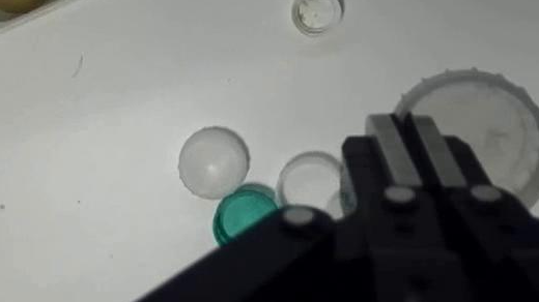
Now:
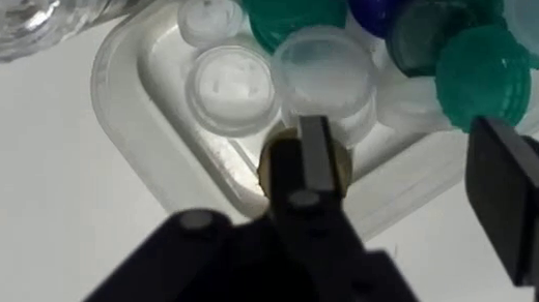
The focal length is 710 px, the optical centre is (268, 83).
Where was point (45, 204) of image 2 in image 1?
out of view
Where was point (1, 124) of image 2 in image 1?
out of view
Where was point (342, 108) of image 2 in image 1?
out of view
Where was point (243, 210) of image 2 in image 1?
out of view
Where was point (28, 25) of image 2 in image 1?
out of view
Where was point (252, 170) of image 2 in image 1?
out of view
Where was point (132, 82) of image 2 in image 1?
out of view
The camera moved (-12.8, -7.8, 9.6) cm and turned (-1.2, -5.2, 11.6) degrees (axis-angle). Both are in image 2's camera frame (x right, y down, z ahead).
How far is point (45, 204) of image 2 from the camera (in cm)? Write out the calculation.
In image 1: out of view, so can't triangulate
Depth ~ 32.3 cm
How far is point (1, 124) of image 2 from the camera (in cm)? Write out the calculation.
In image 1: out of view, so can't triangulate
Depth ~ 31.7 cm
